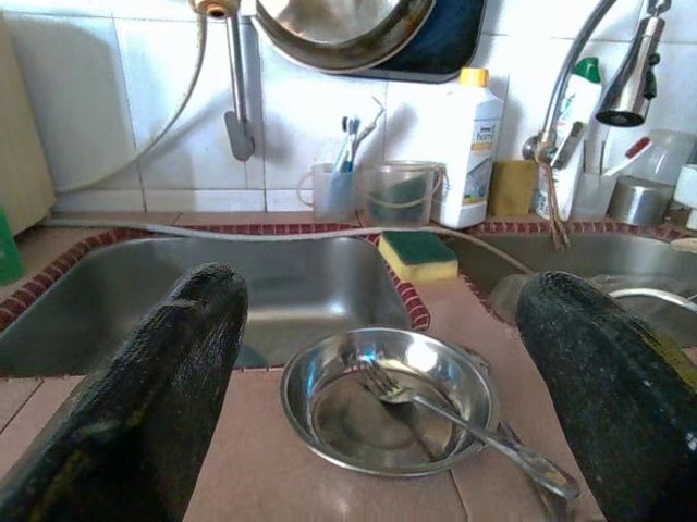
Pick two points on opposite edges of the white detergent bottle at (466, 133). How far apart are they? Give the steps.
Physical size ≈ 22.1 cm
Endpoints: (451, 227), (477, 69)
Apparent size = √((477 − 451)² + (227 − 69)²) = 160 px
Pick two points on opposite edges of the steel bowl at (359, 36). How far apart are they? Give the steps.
Physical size ≈ 19.4 cm
Endpoints: (267, 36), (413, 36)
Apparent size = 413 − 267 = 146 px
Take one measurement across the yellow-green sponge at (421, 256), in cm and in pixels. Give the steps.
Physical size ≈ 8.5 cm
Endpoints: (383, 256), (455, 256)
Apparent size = 455 − 383 = 72 px
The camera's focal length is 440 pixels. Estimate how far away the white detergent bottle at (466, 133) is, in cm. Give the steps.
Depth = focal length × physical size / apparent size = 440 × 22.1 / 160 = 60.8 cm
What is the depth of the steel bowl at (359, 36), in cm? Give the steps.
Depth = focal length × physical size / apparent size = 440 × 19.4 / 146 = 58.5 cm
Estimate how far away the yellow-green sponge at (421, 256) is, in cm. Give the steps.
Depth = focal length × physical size / apparent size = 440 × 8.5 / 72 = 51.9 cm
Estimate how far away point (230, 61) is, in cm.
58.6
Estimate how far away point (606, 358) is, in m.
0.071
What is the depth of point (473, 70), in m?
0.594
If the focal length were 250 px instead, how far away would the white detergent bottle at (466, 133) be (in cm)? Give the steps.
Depth = focal length × physical size / apparent size = 250 × 22.1 / 160 = 34.5 cm
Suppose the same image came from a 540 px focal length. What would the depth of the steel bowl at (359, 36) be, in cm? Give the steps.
Depth = focal length × physical size / apparent size = 540 × 19.4 / 146 = 71.8 cm
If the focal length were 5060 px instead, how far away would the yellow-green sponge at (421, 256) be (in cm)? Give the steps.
Depth = focal length × physical size / apparent size = 5060 × 8.5 / 72 = 597.4 cm
